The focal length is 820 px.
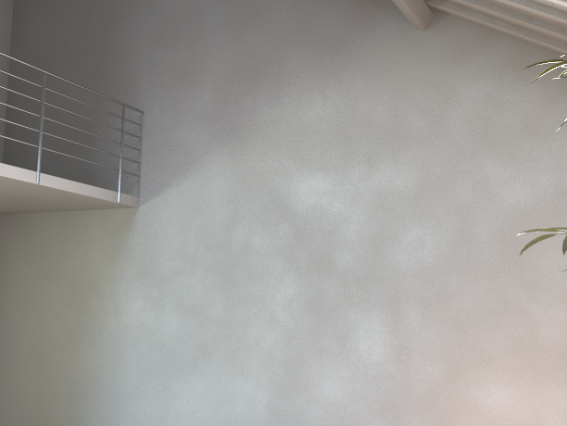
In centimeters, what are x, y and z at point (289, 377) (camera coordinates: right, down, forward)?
(7, 159, 798)

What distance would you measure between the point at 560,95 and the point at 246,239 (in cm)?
336

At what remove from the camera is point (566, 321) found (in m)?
6.94

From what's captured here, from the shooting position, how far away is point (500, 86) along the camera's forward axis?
7.45m

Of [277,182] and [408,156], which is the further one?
[277,182]

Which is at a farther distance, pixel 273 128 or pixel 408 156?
pixel 273 128

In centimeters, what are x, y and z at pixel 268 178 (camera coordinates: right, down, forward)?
(-15, -35, 836)

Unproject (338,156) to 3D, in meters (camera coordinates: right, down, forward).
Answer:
(0.54, -0.55, 8.06)

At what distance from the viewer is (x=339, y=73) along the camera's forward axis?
8.17m

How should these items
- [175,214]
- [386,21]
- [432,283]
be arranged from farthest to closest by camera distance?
[175,214] > [386,21] > [432,283]

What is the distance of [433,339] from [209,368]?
2344 mm

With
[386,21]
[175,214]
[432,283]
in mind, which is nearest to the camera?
[432,283]

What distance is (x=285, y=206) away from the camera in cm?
823

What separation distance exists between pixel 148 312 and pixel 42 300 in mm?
1396

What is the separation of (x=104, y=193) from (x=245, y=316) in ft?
6.21

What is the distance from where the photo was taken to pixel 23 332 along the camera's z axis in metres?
9.40

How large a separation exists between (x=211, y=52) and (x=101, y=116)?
1.50 meters

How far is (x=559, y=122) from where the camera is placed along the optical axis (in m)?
7.18

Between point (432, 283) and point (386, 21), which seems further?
point (386, 21)

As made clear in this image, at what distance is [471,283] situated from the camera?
7337 mm

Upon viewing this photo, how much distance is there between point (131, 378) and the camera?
8.73 metres

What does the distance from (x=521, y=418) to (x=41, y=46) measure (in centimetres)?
678

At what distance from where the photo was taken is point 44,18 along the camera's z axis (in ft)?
32.5
